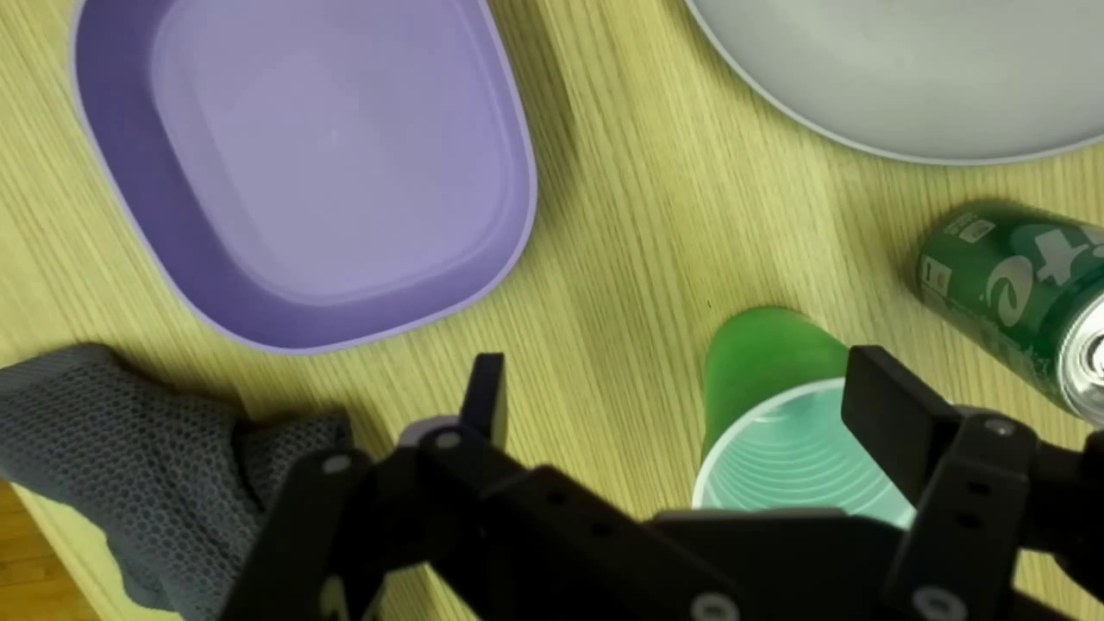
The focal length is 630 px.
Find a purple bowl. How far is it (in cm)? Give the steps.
Location: (336, 155)
Edges: (111, 176), (535, 176)
Size in the image = 535 - 111 = 424 px
Real size ≈ 18.4 cm
Depth = focal length * real size / size in the image = 630 * 18.4 / 424 = 27.3 cm
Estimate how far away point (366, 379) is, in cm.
32.1
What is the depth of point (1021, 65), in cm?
25.0
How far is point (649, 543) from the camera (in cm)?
8.2
